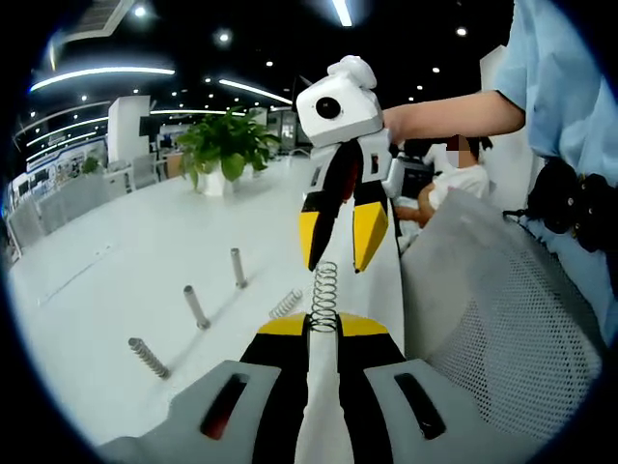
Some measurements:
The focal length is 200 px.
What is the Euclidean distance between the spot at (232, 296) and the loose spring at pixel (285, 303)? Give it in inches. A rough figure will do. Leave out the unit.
3

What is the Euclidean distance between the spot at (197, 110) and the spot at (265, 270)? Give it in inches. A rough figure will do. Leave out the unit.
241

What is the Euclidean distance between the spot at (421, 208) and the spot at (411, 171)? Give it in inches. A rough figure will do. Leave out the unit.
72

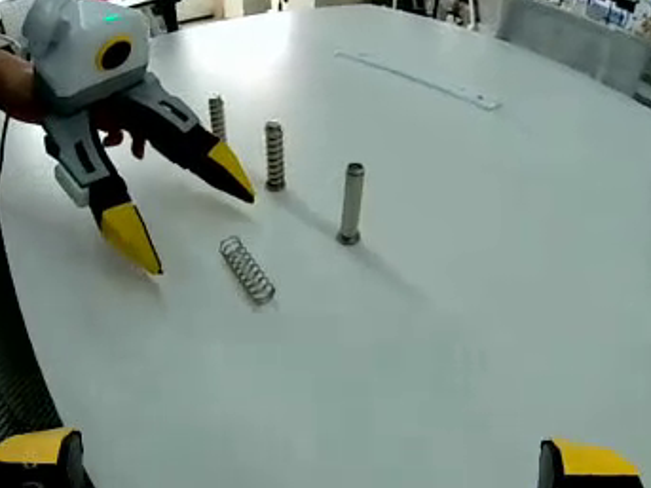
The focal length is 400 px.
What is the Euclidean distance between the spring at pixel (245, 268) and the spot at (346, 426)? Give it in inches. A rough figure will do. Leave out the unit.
5

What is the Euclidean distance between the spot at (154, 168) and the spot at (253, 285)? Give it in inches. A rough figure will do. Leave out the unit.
7

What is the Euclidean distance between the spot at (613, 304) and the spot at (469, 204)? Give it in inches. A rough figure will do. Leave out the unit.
6

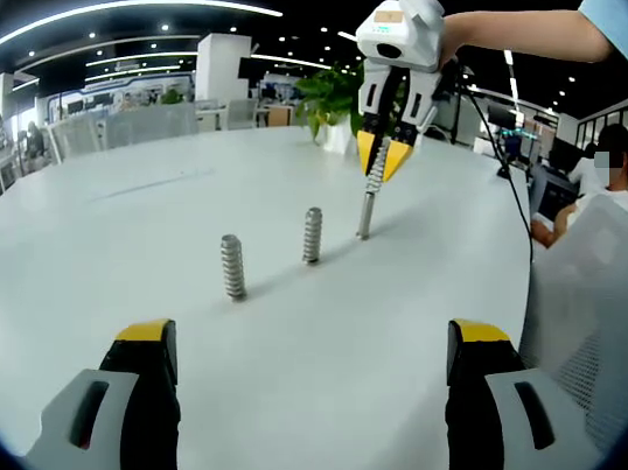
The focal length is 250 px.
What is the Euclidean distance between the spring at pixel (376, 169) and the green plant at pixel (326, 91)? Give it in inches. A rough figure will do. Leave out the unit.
19

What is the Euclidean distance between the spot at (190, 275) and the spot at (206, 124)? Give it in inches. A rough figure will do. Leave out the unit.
118

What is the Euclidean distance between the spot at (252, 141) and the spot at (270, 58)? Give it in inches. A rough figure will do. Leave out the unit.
214

